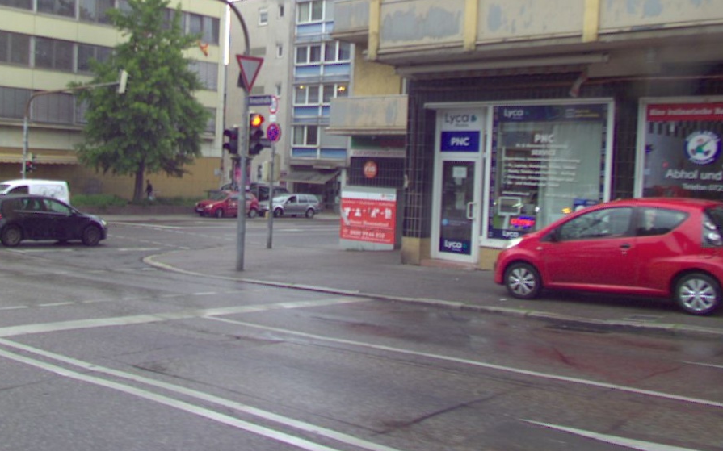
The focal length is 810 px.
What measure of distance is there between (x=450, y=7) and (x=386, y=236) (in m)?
10.3

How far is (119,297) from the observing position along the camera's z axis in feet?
38.6

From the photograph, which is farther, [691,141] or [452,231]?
[452,231]

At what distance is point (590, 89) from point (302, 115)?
42.1 m

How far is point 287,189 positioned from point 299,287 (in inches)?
1726

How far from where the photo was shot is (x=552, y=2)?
45.5ft

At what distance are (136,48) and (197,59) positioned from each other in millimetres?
8304

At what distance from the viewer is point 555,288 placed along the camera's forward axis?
12397 millimetres

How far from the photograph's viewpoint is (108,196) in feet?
155

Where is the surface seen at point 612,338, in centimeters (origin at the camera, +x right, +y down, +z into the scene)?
(330, 146, 1180)

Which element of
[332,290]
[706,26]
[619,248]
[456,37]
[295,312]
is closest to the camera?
[295,312]

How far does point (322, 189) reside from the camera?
55.7m

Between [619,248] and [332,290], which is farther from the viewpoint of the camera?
[332,290]

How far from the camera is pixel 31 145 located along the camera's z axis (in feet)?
141

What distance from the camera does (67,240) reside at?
2228 centimetres

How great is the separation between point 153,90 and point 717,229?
3327 centimetres

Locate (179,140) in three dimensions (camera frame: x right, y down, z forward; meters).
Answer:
(-9.97, -4.50, 43.23)

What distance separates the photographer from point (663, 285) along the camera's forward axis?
1151 cm

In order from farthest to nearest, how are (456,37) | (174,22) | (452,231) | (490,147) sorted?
(174,22)
(452,231)
(490,147)
(456,37)

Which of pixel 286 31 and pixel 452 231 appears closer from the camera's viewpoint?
pixel 452 231

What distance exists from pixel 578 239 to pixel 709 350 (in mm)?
2064

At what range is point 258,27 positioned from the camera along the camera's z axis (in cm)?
5917

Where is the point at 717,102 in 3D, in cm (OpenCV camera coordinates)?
(556, -195, 1409)
